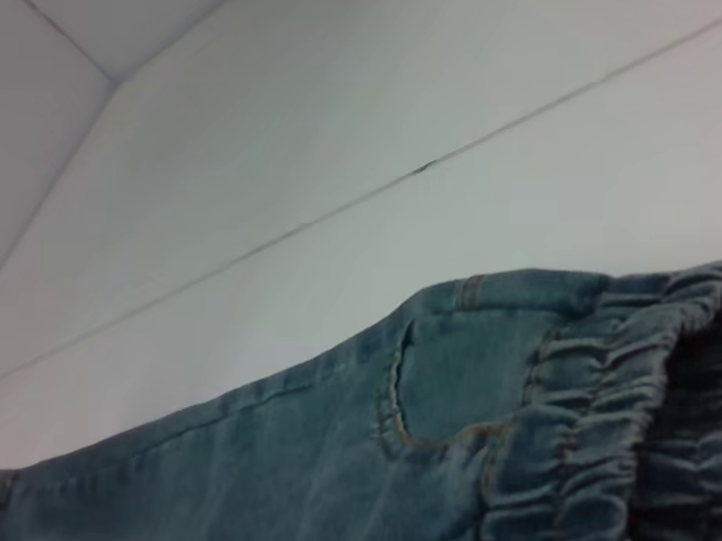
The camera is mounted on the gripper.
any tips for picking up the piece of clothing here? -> pinch a thick gathered fold and lift slowly
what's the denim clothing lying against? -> a plain white surface
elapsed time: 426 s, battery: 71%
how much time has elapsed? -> 426 s
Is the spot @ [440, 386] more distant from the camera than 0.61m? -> no
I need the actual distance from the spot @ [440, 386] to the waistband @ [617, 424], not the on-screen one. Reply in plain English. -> The 3D distance between the spot @ [440, 386] and the waistband @ [617, 424] comes to 0.092m.
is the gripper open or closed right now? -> can't tell, the gripper isn't visible in this photo.
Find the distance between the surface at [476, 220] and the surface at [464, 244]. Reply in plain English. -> Taking depth into account, the surface at [476, 220] and the surface at [464, 244] are 0.015m apart.
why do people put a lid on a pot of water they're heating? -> so it boils faster
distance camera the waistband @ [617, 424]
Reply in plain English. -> The waistband @ [617, 424] lies at roughly 0.215m from the camera.
